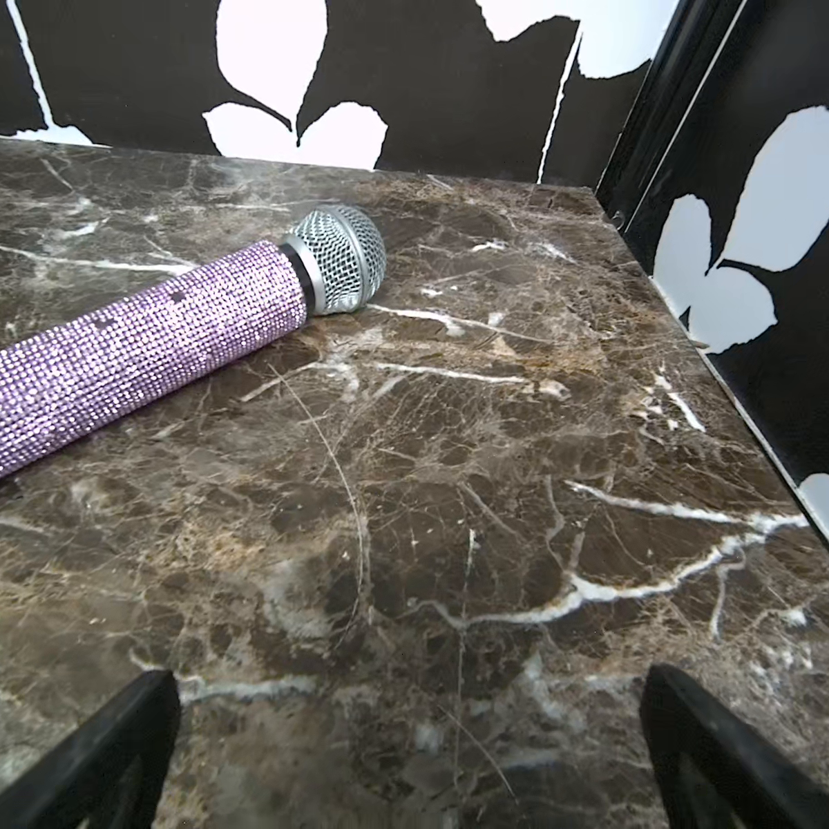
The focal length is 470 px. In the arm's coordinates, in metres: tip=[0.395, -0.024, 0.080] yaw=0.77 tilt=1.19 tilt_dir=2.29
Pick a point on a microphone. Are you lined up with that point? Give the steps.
Microphone: at (34, 387)
Spot straight below the gripper: (373, 752)
Offset right in the image ≈ -0.131 m
Offset up in the image ≈ 0.093 m
Image right, in the arm's axes = (cos(yaw), sin(yaw)) = (cos(0.77), sin(0.77)) = (0.718, 0.696)
Image up, in the arm's axes = (-sin(yaw), cos(yaw)) = (-0.696, 0.718)
Move = offset right · image right + offset up · image up = -0.131 · (0.718, 0.696) + 0.093 · (-0.696, 0.718) = (-0.159, -0.024) m
Goal = tip + move = (0.395, -0.024) + (-0.159, -0.024) = (0.236, -0.048) m
Length of the move = √((-0.159)² + (-0.024)²) = 0.161 m
Lined up (within 0.02 m)? 0.161 ≥ 0.02, so no
